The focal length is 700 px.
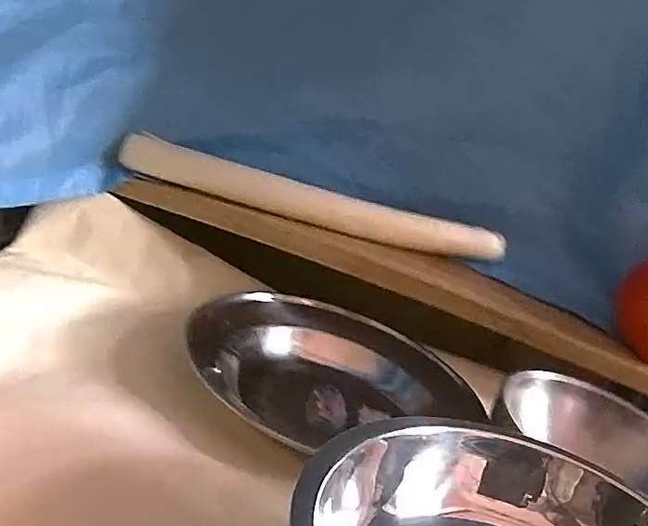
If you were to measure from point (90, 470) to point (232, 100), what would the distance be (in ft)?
0.777

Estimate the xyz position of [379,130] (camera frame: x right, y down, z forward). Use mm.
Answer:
(32, -80, 415)

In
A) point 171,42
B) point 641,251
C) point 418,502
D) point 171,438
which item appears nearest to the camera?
point 418,502

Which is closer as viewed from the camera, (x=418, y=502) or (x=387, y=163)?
(x=418, y=502)

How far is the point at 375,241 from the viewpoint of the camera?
1.313 ft

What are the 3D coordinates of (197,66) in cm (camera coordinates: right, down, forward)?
(-7.0, -11.3, 37.9)

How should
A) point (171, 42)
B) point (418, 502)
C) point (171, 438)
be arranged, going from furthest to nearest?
point (171, 42)
point (171, 438)
point (418, 502)

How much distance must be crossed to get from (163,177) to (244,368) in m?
0.121

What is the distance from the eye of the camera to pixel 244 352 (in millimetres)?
345

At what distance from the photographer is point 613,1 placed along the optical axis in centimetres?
38.5

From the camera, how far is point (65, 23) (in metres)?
0.286

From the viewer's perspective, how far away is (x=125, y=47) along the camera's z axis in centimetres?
34.5

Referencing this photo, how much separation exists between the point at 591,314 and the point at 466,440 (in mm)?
240

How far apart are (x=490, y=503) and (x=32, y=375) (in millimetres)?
192

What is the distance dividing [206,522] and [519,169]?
296mm

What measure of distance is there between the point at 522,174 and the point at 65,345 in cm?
28.5

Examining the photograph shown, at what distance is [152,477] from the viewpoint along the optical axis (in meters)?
0.237

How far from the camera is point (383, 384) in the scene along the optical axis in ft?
1.213

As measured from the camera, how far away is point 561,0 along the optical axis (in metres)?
0.389

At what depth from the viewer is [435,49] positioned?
15.71 inches

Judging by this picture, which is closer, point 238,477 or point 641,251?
point 238,477

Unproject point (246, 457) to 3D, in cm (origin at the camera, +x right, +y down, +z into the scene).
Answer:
(-3.2, 7.8, 27.4)
